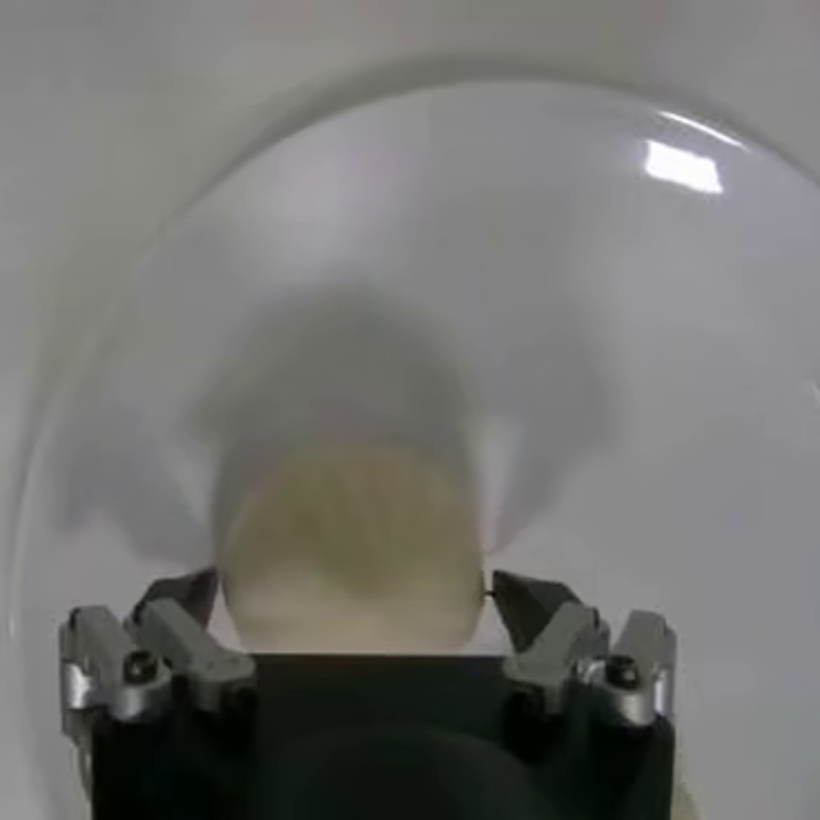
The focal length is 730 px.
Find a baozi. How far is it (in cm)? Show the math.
Location: (348, 522)
Edge pixels: (217, 549), (480, 549)
Apparent size = 480 - 217 = 263 px
Actual size: about 8.7 cm
Depth = focal length * actual size / apparent size = 730 * 8.7 / 263 = 24.1 cm
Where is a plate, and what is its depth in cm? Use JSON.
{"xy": [604, 337], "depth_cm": 24.4}
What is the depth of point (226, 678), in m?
0.144
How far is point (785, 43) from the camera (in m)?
0.261
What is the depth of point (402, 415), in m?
0.240
